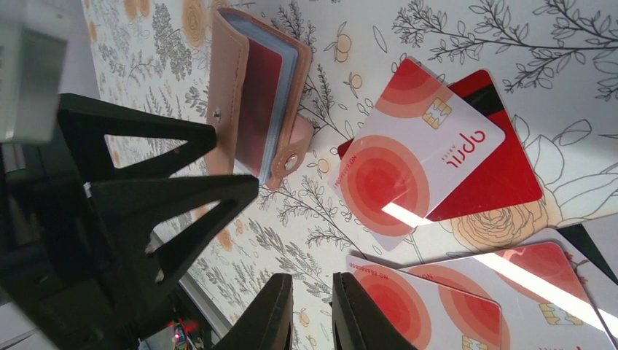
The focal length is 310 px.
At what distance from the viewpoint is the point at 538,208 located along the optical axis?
117 millimetres

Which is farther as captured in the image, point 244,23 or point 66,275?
point 244,23

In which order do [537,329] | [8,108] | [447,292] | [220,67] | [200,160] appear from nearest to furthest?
[8,108] < [537,329] < [447,292] < [220,67] < [200,160]

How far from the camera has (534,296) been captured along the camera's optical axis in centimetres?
12.4

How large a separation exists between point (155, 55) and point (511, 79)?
33.2 centimetres

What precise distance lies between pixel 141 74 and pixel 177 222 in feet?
0.616

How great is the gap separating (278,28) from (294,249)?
15.3cm

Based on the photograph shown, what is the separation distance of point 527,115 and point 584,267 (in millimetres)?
58

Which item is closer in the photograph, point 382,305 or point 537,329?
point 537,329

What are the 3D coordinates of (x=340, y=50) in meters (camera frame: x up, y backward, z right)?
(0.066, -0.162, 0.016)

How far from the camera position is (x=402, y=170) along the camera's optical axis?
153 millimetres

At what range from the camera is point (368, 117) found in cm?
15.9

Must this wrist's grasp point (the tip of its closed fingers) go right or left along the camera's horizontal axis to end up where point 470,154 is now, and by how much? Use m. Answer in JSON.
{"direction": "right", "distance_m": 0.064}

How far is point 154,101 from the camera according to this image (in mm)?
360

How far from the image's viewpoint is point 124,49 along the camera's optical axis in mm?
385

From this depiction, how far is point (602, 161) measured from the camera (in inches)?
3.97

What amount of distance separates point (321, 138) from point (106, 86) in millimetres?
457

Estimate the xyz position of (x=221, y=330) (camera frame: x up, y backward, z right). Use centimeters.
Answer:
(-18.8, -38.2, -10.9)

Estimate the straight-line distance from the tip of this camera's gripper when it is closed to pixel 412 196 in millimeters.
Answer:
79

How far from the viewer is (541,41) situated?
0.104 m

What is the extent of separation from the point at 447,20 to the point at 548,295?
0.115m

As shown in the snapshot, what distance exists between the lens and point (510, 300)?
0.131 meters

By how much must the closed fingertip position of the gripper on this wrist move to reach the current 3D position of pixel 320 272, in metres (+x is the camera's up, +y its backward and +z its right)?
(-0.033, -0.126, 0.005)

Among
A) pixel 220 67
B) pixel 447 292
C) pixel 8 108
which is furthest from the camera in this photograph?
pixel 220 67

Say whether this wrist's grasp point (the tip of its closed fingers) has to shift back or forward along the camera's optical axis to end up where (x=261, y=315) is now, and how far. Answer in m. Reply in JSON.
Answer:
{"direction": "back", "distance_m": 0.029}

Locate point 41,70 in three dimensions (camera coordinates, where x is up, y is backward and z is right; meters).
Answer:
(0.031, -0.090, -0.078)

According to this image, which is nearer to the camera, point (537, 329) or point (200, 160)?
point (537, 329)
